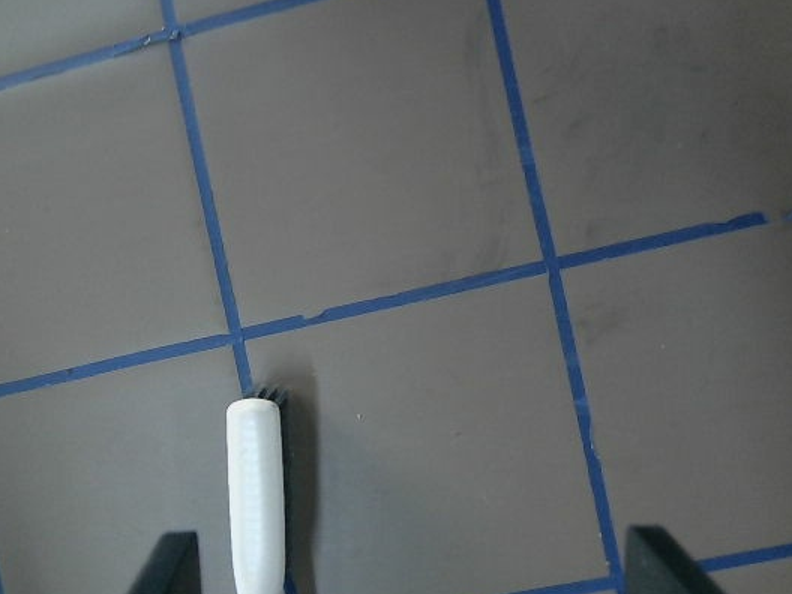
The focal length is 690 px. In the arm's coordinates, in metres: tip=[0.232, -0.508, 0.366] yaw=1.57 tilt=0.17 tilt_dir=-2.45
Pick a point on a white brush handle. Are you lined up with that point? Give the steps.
White brush handle: pixel (255, 464)
Going straight down, the gripper lands at: (429, 388)
Offset right in the image: about -0.119 m
Offset up in the image: about -0.045 m
Image right, in the arm's axes = (cos(yaw), sin(yaw)) = (cos(1.57), sin(1.57)) = (0.001, 1.000)
Image up, in the arm's axes = (-sin(yaw), cos(yaw)) = (-1.000, 0.001)
Move = offset right * image right + offset up * image up = -0.119 * (0.001, 1.000) + (-0.045) * (-1.000, 0.001) = (0.045, -0.119) m
New position = tip + move = (0.232, -0.508) + (0.045, -0.119) = (0.277, -0.627) m
Length of the move = sqrt(0.045^2 + (-0.119)^2) = 0.127 m
Lined up (within 0.02 m)? 0.127 >= 0.02, so no
